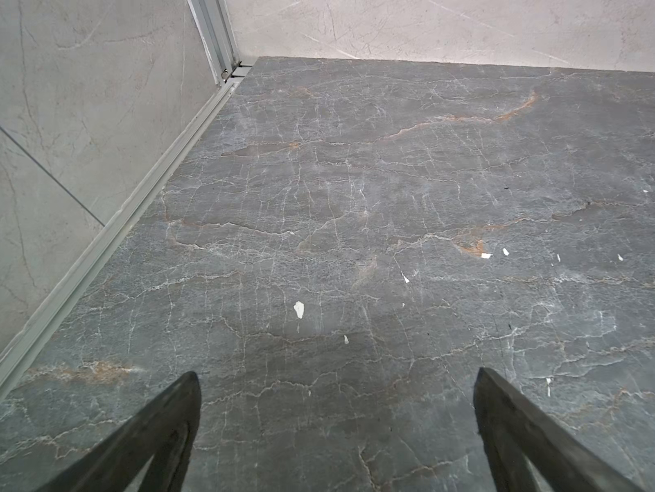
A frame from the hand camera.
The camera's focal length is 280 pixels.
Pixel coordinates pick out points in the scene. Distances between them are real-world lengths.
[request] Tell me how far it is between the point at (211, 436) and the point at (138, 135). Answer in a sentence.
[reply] The direct distance between the point at (211, 436) and the point at (138, 135) works out to 11.8 inches.
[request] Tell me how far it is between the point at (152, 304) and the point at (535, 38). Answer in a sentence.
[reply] The direct distance between the point at (152, 304) and the point at (535, 38) works out to 18.8 inches.
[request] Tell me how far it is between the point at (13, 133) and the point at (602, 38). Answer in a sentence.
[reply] The direct distance between the point at (13, 133) and the point at (602, 38) works out to 23.2 inches.
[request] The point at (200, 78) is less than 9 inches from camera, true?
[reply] No.
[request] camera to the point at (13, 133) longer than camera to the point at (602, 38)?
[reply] No.
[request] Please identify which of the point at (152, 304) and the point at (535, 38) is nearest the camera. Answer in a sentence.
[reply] Between the point at (535, 38) and the point at (152, 304), the nearer to the camera turns out to be the point at (152, 304).
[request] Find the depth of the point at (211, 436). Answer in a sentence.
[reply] Relative to the camera, the point at (211, 436) sits at a depth of 5.7 inches.
